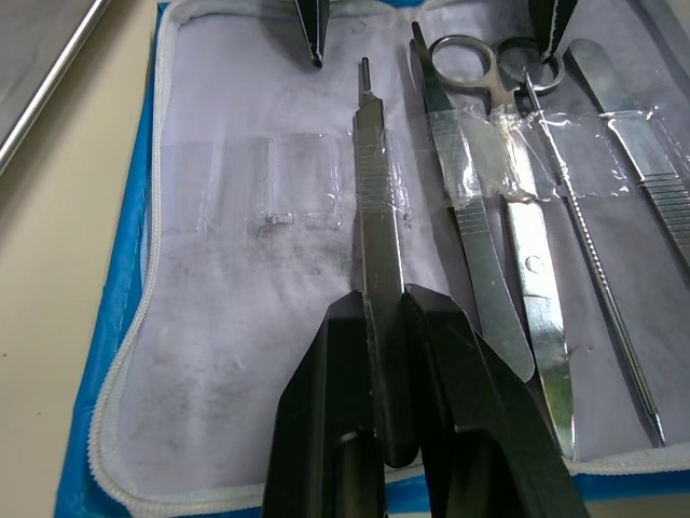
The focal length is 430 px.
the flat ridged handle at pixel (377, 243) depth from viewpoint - 11 cm
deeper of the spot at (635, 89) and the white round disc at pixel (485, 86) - can't see any white round disc
